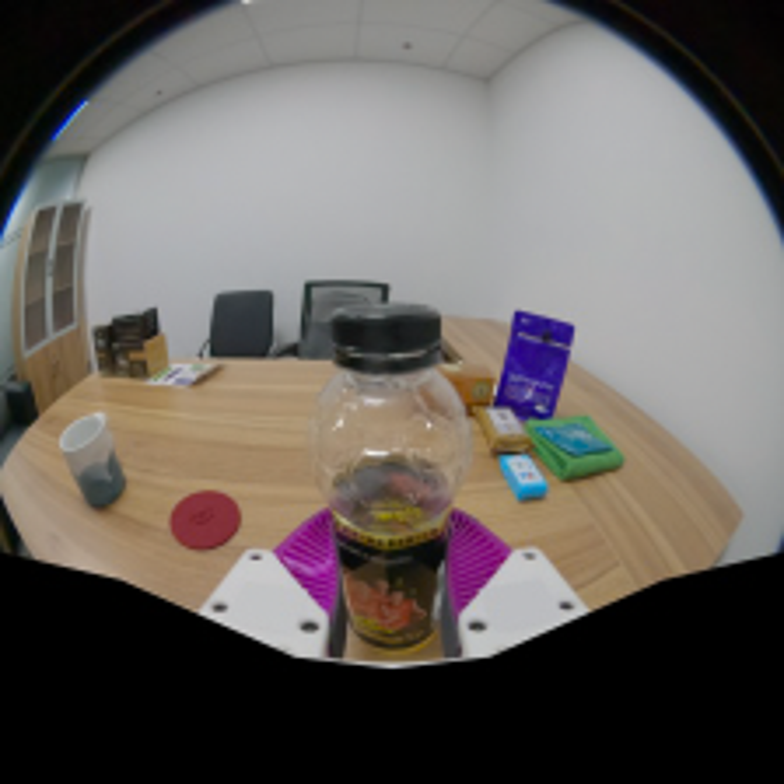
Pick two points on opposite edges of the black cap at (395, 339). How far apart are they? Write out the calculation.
Physical size ≈ 3.2 cm
Edges: (334, 339), (439, 339)
Size in the image = 439 − 334 = 105 px
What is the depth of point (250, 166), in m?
1.362
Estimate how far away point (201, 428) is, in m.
0.430
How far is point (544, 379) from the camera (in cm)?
51.8
